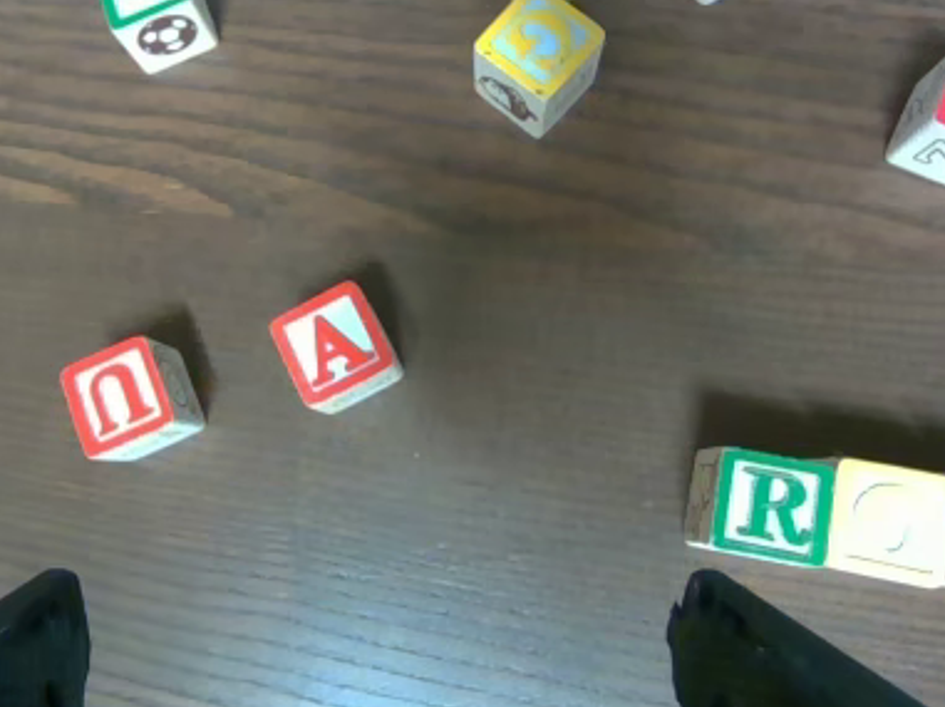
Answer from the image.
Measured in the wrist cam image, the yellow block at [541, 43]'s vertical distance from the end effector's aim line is 4.3 cm up.
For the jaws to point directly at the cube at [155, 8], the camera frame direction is up.
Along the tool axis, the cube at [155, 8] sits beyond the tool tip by 22.1 cm.
